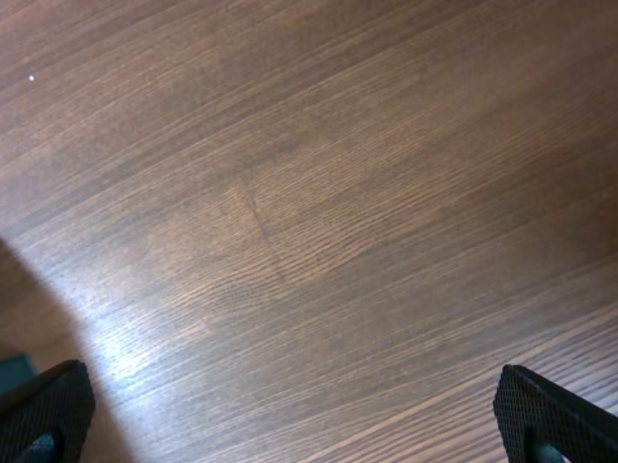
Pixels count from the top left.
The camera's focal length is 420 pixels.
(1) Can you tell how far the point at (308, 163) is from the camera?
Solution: approximately 34.0 cm
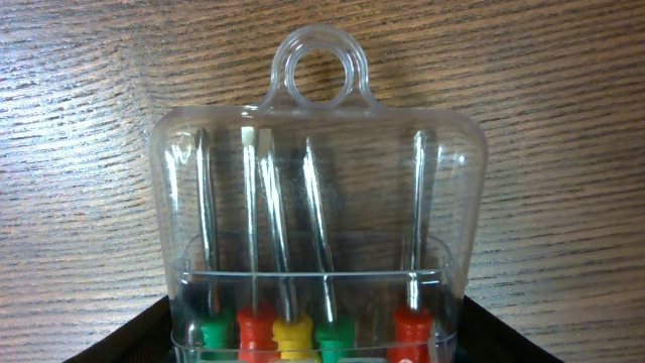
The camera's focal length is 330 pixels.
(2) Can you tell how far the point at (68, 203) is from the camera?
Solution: approximately 9.1 cm
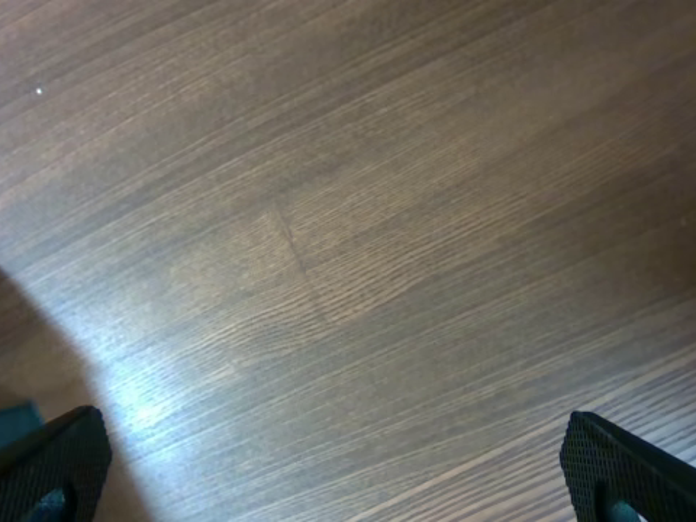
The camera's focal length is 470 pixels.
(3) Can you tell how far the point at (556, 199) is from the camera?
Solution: approximately 32.6 cm
